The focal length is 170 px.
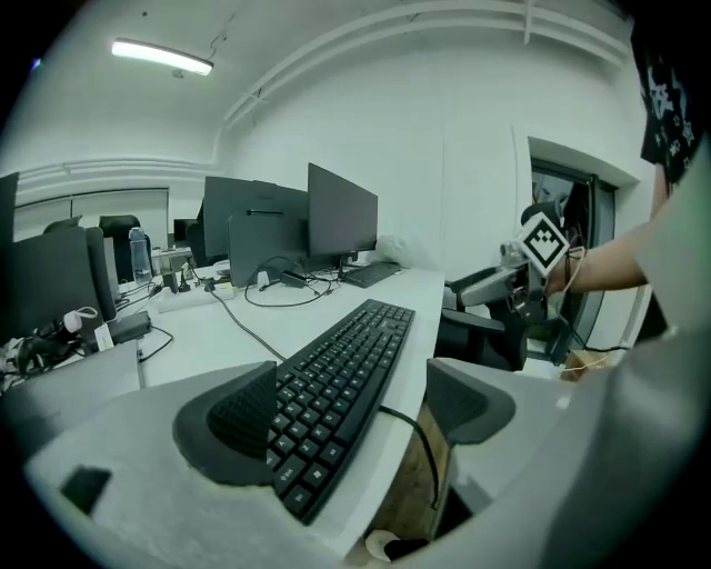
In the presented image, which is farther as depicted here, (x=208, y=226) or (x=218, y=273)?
(x=218, y=273)

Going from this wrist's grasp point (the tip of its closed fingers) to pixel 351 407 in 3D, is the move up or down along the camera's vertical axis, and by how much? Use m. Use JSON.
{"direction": "down", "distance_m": 0.087}

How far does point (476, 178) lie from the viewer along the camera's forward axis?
89.9cm

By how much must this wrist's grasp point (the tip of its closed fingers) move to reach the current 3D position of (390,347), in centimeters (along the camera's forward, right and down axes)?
(16.2, 5.0, 5.9)

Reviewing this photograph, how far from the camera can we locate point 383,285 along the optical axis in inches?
27.94

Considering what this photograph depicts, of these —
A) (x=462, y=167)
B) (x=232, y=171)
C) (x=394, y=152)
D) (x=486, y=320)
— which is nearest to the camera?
(x=486, y=320)

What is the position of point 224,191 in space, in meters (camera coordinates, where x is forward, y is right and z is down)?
(0.543, -0.544, -0.374)

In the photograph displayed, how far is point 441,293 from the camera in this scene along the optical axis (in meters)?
0.638

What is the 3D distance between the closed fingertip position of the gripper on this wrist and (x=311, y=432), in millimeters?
106

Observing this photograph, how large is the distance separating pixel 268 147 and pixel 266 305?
2.513m

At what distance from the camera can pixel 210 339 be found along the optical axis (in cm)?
26.1

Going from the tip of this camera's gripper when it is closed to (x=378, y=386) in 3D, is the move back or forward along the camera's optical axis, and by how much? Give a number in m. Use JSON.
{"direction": "forward", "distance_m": 0.086}

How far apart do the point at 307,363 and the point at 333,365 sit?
3.8 cm

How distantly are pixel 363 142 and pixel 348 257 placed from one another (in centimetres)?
108.4

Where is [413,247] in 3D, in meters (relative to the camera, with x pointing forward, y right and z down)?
(1.195, 0.427, -0.255)

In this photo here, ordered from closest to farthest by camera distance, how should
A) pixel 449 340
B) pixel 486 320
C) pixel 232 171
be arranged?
pixel 486 320
pixel 449 340
pixel 232 171

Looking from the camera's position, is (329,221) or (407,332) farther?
(329,221)

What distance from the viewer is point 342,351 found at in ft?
0.821

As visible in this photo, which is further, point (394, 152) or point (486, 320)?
point (394, 152)

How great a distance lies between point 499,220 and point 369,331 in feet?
3.927

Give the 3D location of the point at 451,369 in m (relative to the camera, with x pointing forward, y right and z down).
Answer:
(0.068, 0.045, 0.041)

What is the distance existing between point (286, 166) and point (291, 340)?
6.998 ft

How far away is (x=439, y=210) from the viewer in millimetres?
1067

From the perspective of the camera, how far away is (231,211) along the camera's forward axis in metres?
0.589

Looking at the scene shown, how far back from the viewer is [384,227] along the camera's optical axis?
4.189 feet

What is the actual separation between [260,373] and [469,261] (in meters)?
1.274

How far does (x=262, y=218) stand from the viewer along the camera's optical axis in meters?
0.522
